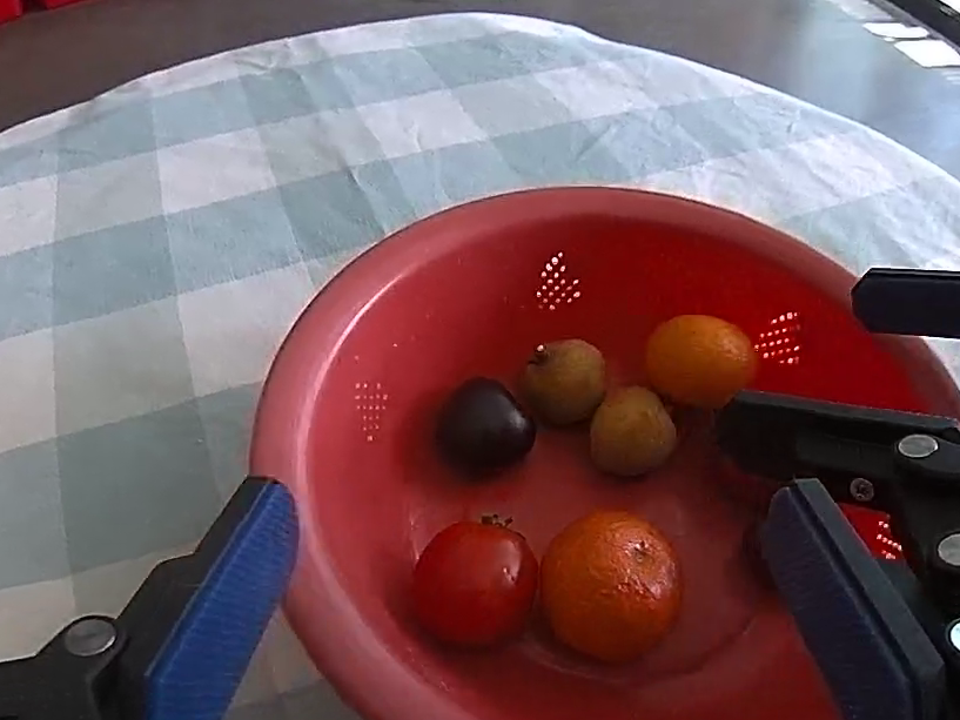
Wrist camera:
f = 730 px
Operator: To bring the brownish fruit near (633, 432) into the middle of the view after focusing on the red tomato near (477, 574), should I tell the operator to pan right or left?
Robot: right
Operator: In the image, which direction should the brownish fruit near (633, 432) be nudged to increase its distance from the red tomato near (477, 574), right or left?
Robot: right
